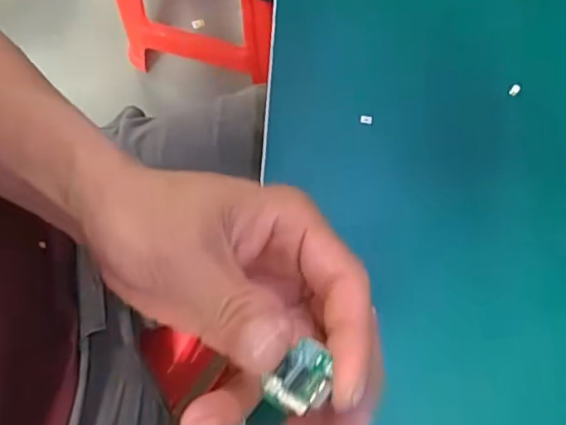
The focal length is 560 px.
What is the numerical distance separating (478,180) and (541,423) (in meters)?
0.142

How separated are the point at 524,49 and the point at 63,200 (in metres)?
0.292

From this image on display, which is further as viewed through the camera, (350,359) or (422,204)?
(422,204)

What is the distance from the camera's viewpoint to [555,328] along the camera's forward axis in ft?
1.068

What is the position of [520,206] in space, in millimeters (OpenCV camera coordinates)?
(148, -4, 339)

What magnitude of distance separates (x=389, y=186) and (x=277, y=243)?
14.9 cm

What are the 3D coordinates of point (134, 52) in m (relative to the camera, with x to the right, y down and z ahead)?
(-0.277, -0.300, 1.034)

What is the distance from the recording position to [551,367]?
1.052ft

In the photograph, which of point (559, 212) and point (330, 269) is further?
point (559, 212)

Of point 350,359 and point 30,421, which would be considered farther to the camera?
point 30,421

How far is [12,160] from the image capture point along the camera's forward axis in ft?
0.908

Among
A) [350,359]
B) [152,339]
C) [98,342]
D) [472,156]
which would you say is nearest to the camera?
[350,359]

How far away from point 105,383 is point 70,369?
0.043 m

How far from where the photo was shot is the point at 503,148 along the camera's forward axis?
0.345m

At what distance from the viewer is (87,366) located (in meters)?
0.446

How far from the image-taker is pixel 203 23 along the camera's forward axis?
1.141m

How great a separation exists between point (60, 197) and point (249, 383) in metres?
0.119

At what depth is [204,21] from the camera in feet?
3.794

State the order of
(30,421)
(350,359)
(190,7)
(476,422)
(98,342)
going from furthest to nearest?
1. (190,7)
2. (98,342)
3. (30,421)
4. (476,422)
5. (350,359)

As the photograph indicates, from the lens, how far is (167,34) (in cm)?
97.5

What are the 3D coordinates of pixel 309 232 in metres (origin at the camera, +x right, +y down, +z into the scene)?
(0.011, 0.007, 0.221)

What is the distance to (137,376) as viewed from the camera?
500 mm

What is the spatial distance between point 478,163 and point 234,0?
92.2 cm
